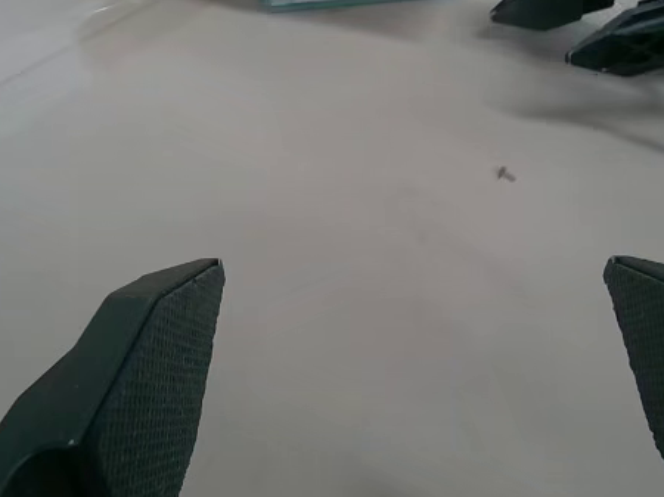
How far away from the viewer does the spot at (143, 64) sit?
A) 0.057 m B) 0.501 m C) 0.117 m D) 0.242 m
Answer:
D)
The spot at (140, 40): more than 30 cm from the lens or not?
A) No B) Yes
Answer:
A)
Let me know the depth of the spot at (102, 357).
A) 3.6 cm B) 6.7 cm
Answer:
B)
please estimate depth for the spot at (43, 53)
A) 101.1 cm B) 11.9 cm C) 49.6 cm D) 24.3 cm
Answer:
D)
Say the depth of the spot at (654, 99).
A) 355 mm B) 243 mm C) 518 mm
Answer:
B)
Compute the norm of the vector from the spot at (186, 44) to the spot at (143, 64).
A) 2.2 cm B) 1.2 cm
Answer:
A)
